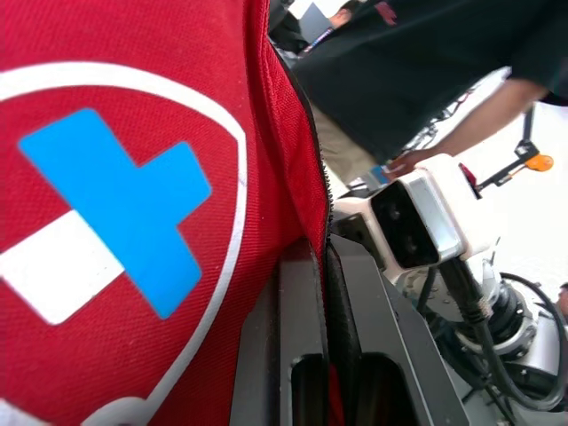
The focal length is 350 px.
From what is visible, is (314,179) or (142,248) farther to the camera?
(314,179)

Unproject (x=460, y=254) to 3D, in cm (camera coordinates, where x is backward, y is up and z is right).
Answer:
(-16.2, -1.9, 8.2)

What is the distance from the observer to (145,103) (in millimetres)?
73

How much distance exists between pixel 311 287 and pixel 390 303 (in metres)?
0.016

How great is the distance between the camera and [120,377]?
0.067 metres

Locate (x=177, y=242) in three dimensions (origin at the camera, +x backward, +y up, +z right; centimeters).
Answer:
(-7.4, -0.6, -2.3)

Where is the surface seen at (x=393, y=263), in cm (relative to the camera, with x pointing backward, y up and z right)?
(-17.4, -2.5, 5.5)

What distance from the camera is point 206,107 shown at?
0.080 meters

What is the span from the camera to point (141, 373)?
0.070 meters

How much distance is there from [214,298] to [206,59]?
0.056 meters

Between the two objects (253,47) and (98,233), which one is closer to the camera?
(98,233)

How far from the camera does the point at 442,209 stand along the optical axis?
159 millimetres

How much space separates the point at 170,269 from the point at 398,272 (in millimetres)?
131

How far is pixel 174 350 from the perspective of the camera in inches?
2.94

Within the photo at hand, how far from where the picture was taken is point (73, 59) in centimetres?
6.4

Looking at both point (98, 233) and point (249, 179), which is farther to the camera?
point (249, 179)

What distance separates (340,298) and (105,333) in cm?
4.6

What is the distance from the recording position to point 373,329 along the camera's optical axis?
0.208 ft

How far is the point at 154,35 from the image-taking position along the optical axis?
7.4cm

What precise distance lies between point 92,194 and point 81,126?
13 millimetres
